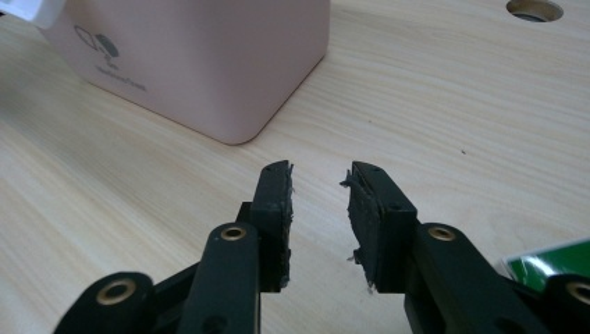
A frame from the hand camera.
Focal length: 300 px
the spot at (181, 17) distance to camera (inches): 5.7
the spot at (63, 178) distance to camera (inches): 8.6
the spot at (419, 195) distance to camera (inches): 7.4
